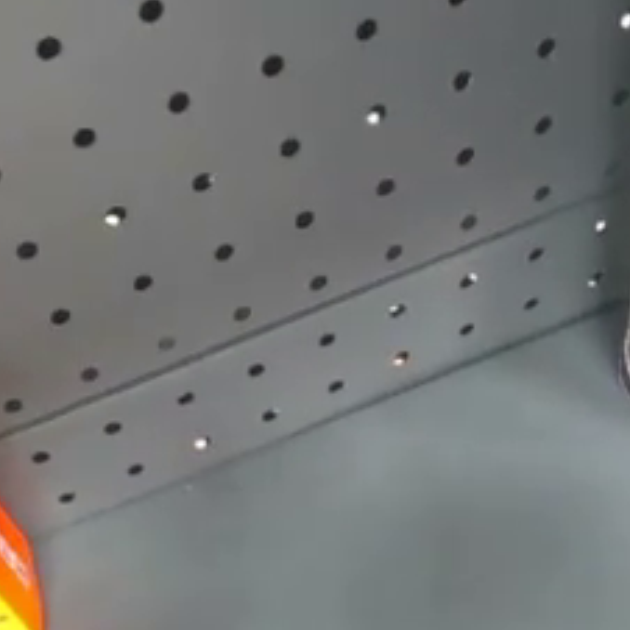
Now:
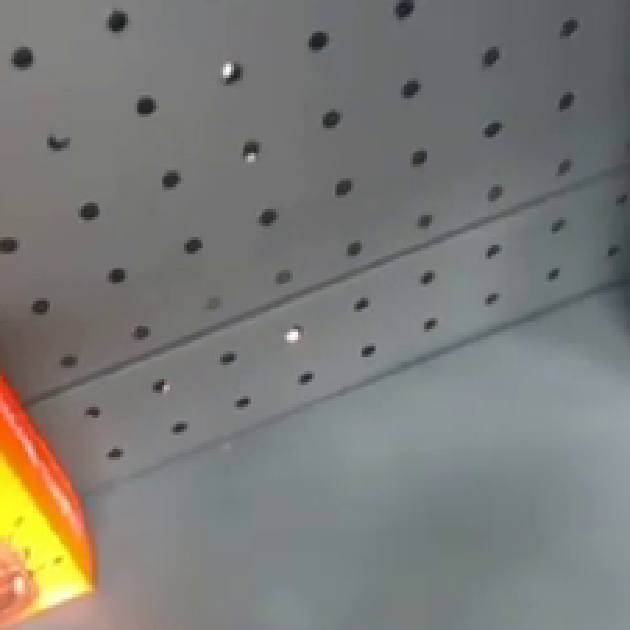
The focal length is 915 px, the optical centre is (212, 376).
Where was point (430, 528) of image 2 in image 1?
[401, 579]
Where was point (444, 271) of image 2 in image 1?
[415, 303]
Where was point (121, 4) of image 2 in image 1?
[59, 25]
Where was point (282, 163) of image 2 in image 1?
[238, 194]
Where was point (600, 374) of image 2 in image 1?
[581, 411]
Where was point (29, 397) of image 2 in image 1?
out of view
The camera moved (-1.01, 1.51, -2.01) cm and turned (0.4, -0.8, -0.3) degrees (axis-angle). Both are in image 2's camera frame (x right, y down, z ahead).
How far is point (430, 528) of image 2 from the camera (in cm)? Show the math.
In image 1: (401, 579)
Lens distortion: small
Without the rotation = (401, 579) rotated by (-0.4, 0.8, 0.3) degrees = (414, 587)
Shift in y = 587 - 528 = 59 px
Pixels from centre = 587 - 376 = 211 px
Depth = (focal length * move down - pixels from centre * move ahead) / shift = (915 * 1.51 - 211 * (-2.01)) / 59 = (1381.65 - (-424.11)) / 59 = 1805.76 / 59 = 30.6 cm
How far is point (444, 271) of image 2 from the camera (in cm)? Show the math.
In image 1: (415, 303)
Lens distortion: small
Without the rotation = (415, 303) rotated by (-0.4, 0.8, 0.3) degrees = (429, 310)
Shift in y = 310 - 271 = 39 px
Pixels from centre = 310 - 376 = -66 px
Depth = (focal length * move down - pixels from centre * move ahead) / shift = (915 * 1.51 - (-66) * (-2.01)) / 39 = (1381.65 - 132.66) / 39 = 1248.99 / 39 = 32.0 cm
